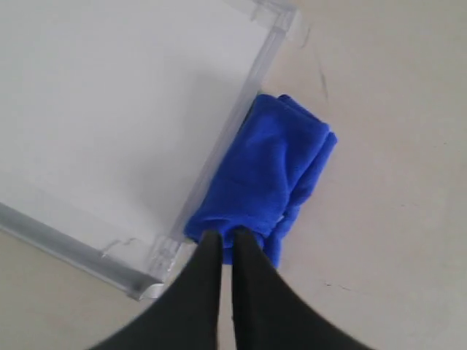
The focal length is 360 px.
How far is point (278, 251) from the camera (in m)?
0.315
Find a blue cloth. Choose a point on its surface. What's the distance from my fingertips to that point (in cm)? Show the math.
Where the fingertips would meet: at (230, 255), depth: about 12.0 cm
Blue cloth: at (273, 163), depth: about 31.0 cm
Ahead = object depth - fingertip depth = 31.0 - 12.0 = 19.0 cm
Right of the fingertips: about 3.6 cm
Down from the fingertips: about -2.9 cm
Distance = sqrt(ahead^2 + right^2 + down^2) = sqrt(19.0^2 + 3.6^2 + (-2.9)^2) = 19.6 cm
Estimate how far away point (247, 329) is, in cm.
6.9
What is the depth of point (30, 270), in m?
0.328
